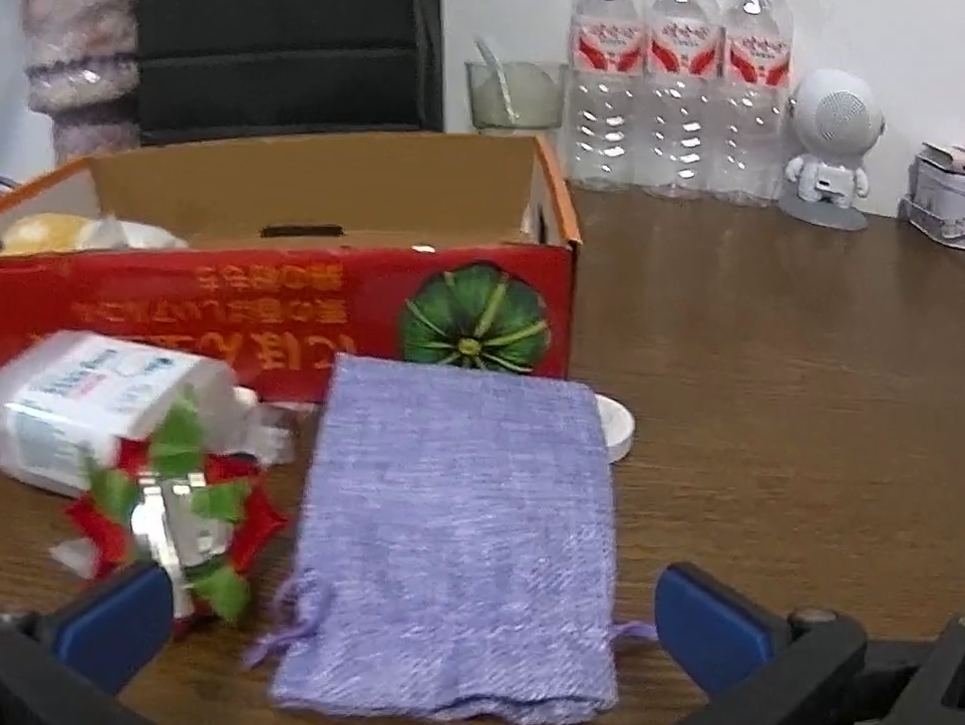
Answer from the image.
[request] The red-and-green foil bow stays where it is. Does the lilac woven pouch need to be moved left or right to reach it?
[reply] left
[request] is the lilac woven pouch too wide for a gripper opening of 160 mm?
[reply] nope
